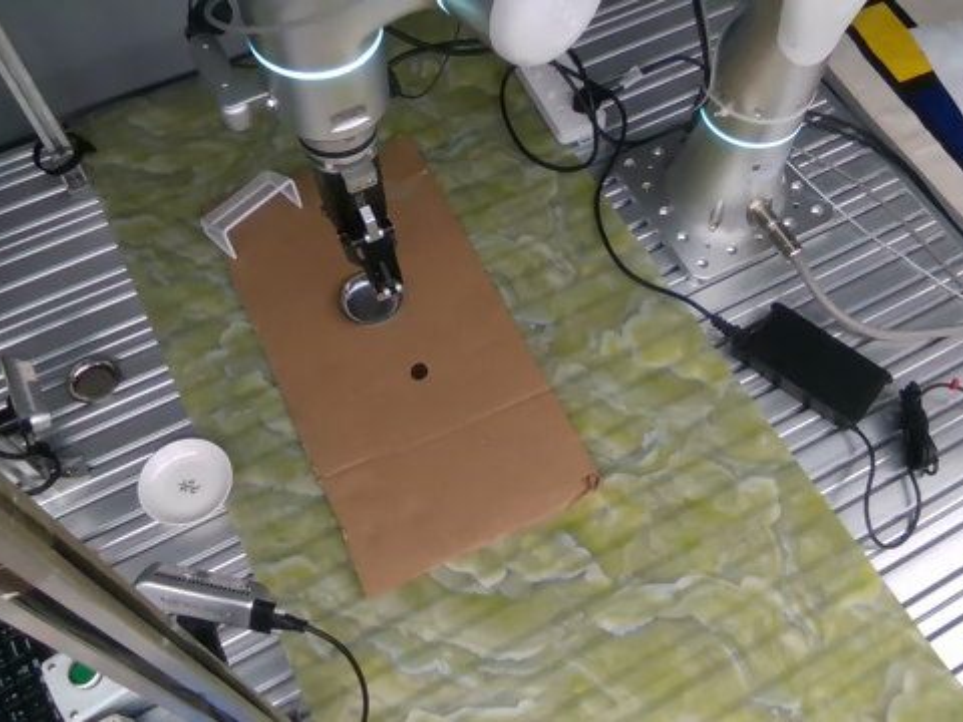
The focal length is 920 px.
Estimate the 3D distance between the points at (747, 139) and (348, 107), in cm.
54.3
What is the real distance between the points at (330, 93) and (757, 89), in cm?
51.9
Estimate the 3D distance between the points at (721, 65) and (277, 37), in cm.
56.2
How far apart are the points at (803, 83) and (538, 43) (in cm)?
47.5
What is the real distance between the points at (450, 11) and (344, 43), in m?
0.081
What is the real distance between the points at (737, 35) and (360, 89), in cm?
47.4
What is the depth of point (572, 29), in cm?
66.5
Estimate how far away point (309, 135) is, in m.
0.752
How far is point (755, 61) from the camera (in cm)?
98.8
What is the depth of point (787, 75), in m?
0.990
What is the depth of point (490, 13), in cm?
62.9
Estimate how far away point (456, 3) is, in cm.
64.9
